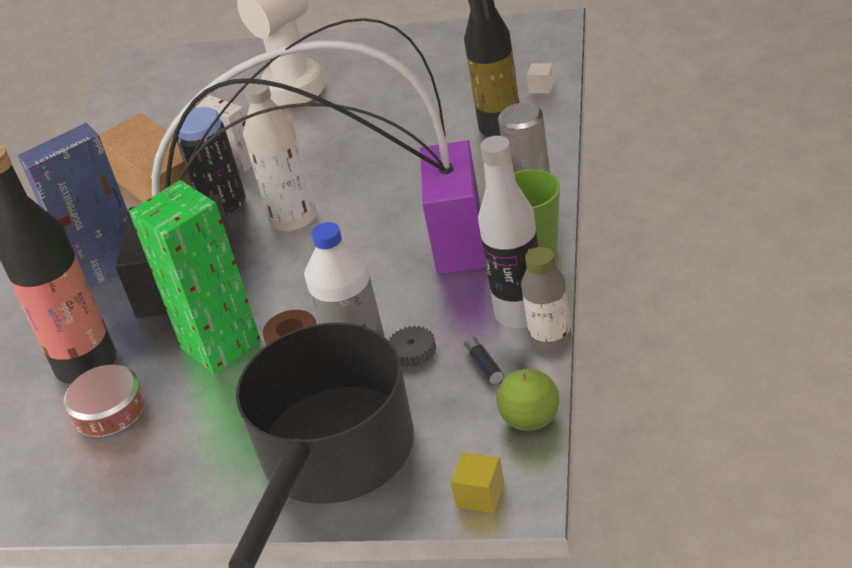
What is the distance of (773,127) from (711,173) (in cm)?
20.1

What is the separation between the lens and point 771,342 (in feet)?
7.79

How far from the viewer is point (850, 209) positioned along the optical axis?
102.80 inches

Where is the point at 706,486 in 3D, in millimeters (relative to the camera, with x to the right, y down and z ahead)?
(447, 324, 2155)

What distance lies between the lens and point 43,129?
3.33 m

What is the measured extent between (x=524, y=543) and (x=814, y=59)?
2.04m

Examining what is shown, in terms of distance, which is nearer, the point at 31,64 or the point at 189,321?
the point at 189,321

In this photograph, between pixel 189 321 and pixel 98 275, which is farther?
pixel 98 275

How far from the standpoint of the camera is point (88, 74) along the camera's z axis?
350.6 centimetres

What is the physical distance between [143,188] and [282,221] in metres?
0.21

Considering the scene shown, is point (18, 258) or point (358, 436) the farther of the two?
point (18, 258)

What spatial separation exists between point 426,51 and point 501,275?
25.10 inches

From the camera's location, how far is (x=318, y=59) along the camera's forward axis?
6.691 ft

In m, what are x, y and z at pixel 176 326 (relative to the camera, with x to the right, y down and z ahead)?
(-0.286, 0.048, 1.548)

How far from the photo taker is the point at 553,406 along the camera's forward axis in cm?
136.6

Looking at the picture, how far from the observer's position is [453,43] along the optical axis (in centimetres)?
201.1

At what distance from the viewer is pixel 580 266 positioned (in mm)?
2612
